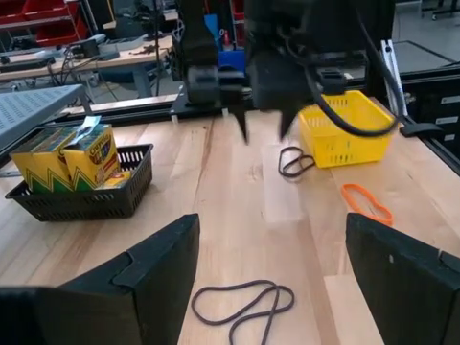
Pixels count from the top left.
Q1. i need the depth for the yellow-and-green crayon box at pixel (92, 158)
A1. ~36.1 centimetres

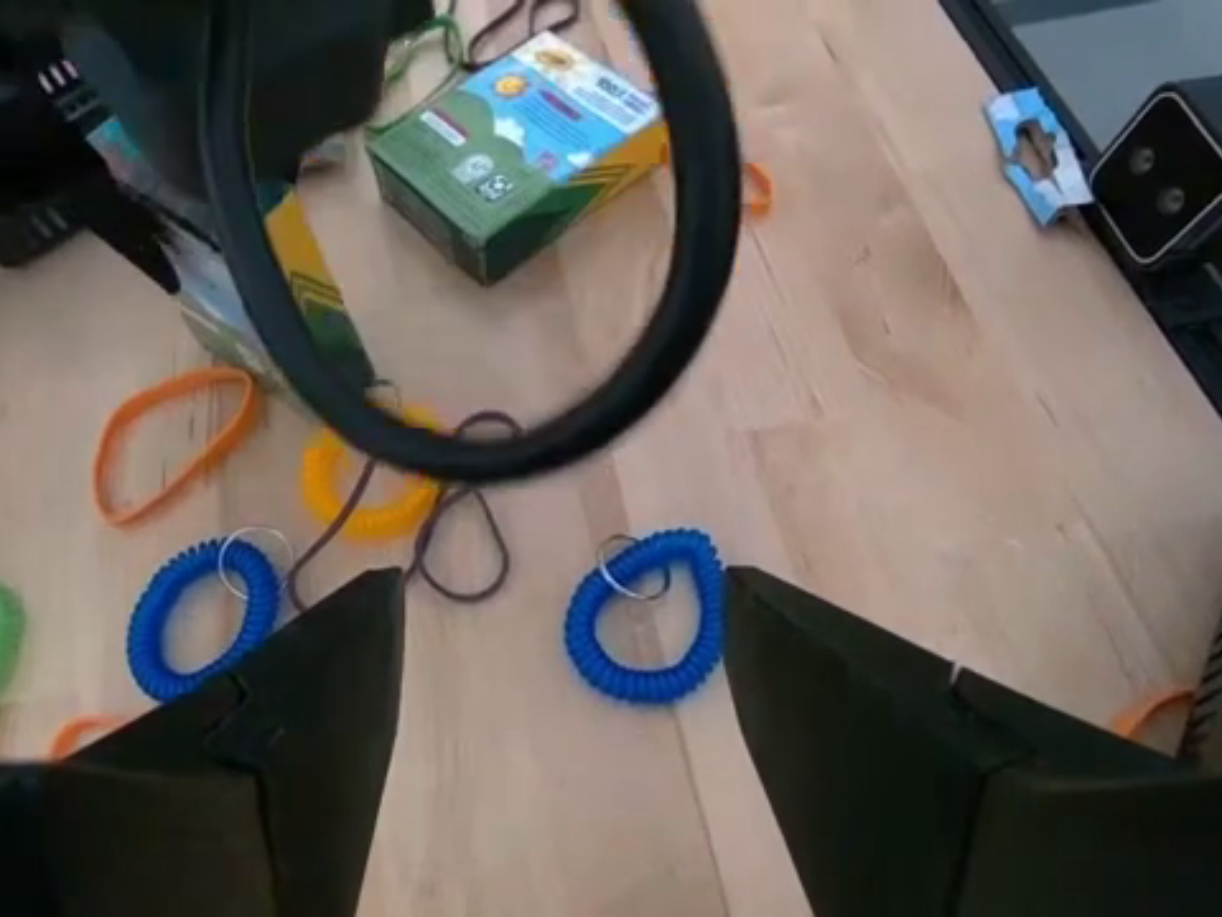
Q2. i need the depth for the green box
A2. ~31.6 centimetres

